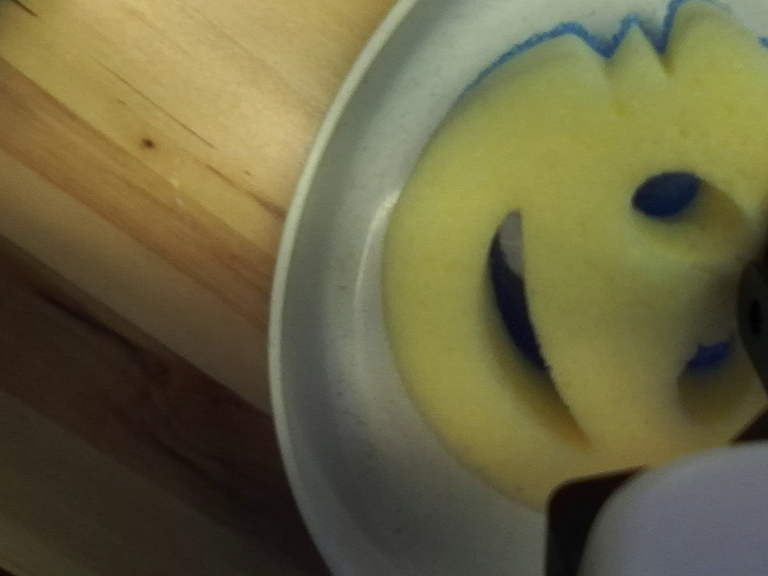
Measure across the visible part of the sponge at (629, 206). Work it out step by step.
True size: about 10.3 cm
Edge pixels: (487, 474), (731, 16)
Apparent size = sqrt((731 - 487)^2 + (474 - 16)^2) = 519 px
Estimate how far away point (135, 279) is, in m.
0.202
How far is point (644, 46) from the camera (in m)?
0.149
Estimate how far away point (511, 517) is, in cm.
22.8
